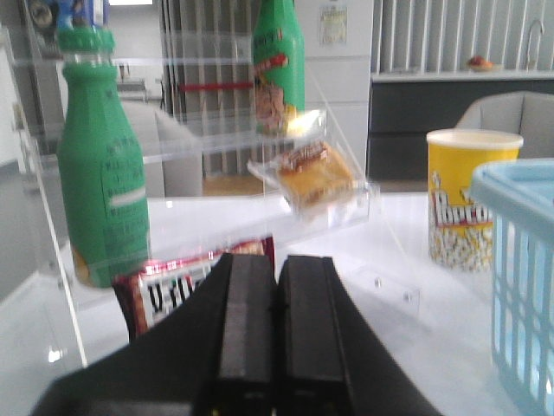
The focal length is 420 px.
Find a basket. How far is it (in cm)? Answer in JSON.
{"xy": [516, 190], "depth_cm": 31.5}
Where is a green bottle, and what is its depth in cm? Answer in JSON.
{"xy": [99, 149], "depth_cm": 33.2}
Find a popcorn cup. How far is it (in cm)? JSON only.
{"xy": [460, 223], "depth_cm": 57.6}
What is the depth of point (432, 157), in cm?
58.9
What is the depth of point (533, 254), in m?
0.310
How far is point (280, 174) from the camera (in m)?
0.497
